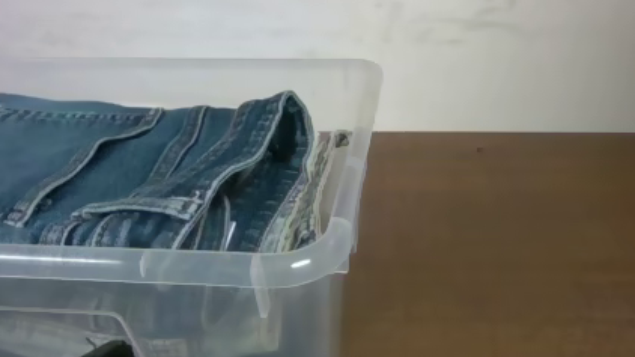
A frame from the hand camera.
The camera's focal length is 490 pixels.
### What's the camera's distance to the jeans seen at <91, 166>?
31.4 centimeters

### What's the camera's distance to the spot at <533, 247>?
39.5 centimeters

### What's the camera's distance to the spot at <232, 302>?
20.6 centimeters

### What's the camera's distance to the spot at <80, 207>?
26.9 centimeters

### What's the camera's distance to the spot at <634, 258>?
37.4 centimeters

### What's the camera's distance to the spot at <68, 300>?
22.1 centimeters

